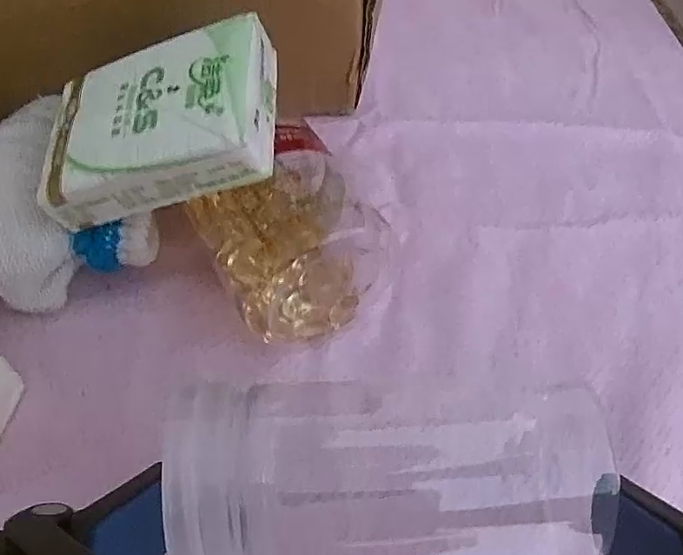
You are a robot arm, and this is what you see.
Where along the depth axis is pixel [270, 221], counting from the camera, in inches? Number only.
6.6
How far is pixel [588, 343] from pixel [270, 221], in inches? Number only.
3.9
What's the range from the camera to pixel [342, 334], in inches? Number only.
7.3
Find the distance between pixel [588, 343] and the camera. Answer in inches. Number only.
7.3
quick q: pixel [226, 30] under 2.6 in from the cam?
no
